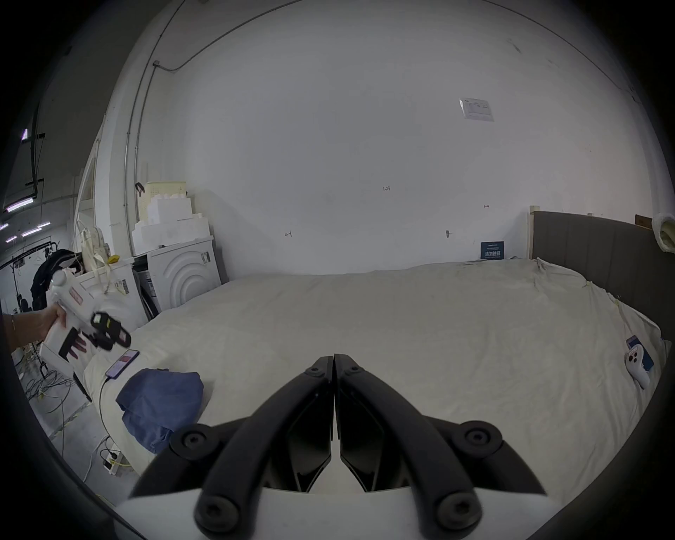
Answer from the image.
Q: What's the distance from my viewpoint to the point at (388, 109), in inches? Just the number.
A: 35.8
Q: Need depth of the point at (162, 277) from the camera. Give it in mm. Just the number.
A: 853
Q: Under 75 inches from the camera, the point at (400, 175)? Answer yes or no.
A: yes
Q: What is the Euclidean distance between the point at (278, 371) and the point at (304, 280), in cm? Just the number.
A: 70.4
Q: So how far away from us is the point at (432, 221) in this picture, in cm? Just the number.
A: 104.3
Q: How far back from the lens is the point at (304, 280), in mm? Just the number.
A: 1088
